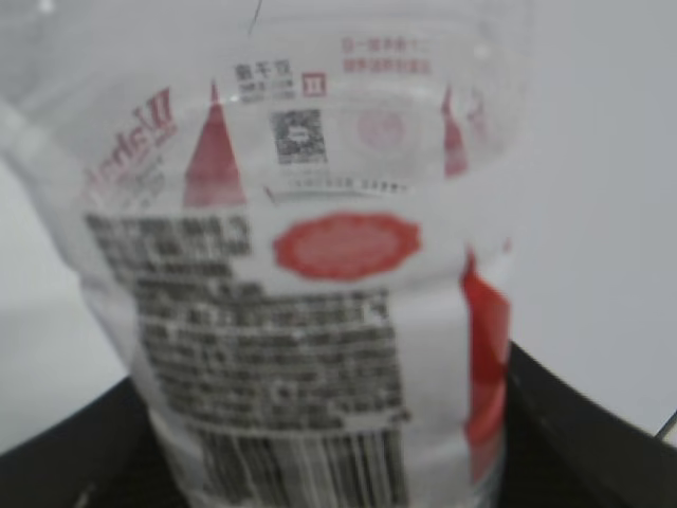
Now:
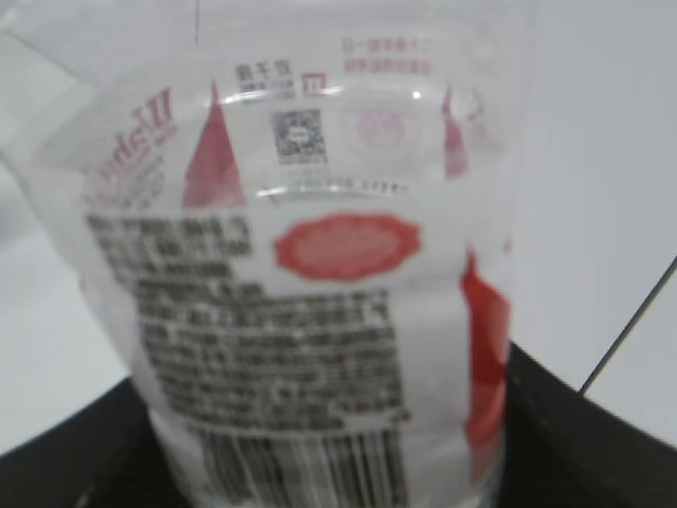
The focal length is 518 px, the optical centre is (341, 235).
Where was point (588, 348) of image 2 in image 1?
out of view
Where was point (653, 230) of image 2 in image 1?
hidden
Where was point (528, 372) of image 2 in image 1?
on the gripper
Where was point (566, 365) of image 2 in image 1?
out of view
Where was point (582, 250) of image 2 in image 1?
hidden
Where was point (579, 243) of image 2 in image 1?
hidden
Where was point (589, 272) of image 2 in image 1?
hidden
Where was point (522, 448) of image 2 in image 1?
on the gripper
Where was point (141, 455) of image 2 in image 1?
on the gripper
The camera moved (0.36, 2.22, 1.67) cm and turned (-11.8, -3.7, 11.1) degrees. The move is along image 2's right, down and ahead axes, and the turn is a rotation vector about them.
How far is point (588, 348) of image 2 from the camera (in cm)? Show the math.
Match in image 1: out of view, so can't triangulate
Depth ~ 30.1 cm
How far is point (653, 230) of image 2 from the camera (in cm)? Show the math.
Match in image 1: hidden, so can't triangulate
Depth ~ 25.8 cm
